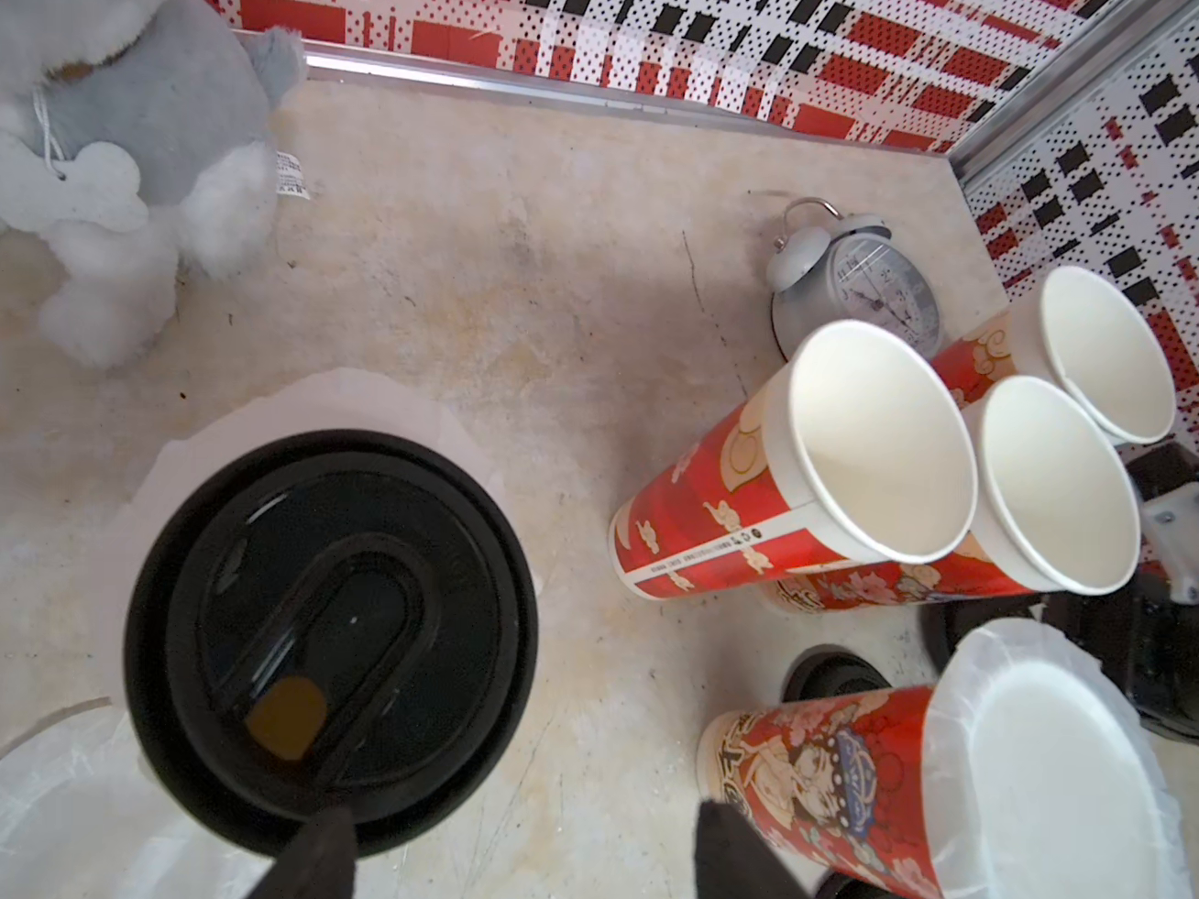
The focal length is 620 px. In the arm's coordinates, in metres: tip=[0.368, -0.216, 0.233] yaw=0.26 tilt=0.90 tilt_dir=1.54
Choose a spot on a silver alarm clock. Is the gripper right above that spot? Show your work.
Silver alarm clock: at (840, 271)
Where the gripper would land: (453, 811)
Error right in the picture ≈ 0.294 m
Error up in the picture ≈ 0.303 m
Picture right, in the arm's axes = (cos(yaw), sin(yaw)) = (cos(0.26), sin(0.26)) = (0.966, 0.257)
Picture up, in the arm's axes = (-sin(yaw), cos(yaw)) = (-0.257, 0.966)
Move = error right × picture right + error up × picture up = 0.294 × (0.966, 0.257) + 0.303 × (-0.257, 0.966) = (0.206, 0.368) m
Target = tip + move = (0.368, -0.216) + (0.206, 0.368) = (0.574, 0.152) m
Distance to move = √(0.206² + 0.368²) = 0.422 m
Lined up (within 0.02 m)? 0.422 ≥ 0.02, so no
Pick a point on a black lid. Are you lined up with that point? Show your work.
Black lid: at (333, 615)
Where the gripper would land: (453, 811)
Error right in the picture ≈ -0.030 m
Error up in the picture ≈ 0.037 m
Picture right, in the arm's axes = (cos(yaw), sin(yaw)) = (cos(0.26), sin(0.26)) = (0.966, 0.257)
Picture up, in the arm's axes = (-sin(yaw), cos(yaw)) = (-0.257, 0.966)
Move = error right × picture right + error up × picture up = -0.030 × (0.966, 0.257) + 0.037 × (-0.257, 0.966) = (-0.038, 0.028) m
Target = tip + move = (0.368, -0.216) + (-0.038, 0.028) = (0.330, -0.188) m
Distance to move = √((-0.038)² + 0.028²) = 0.047 m
Lined up (within 0.02 m)? 0.047 ≥ 0.02, so no
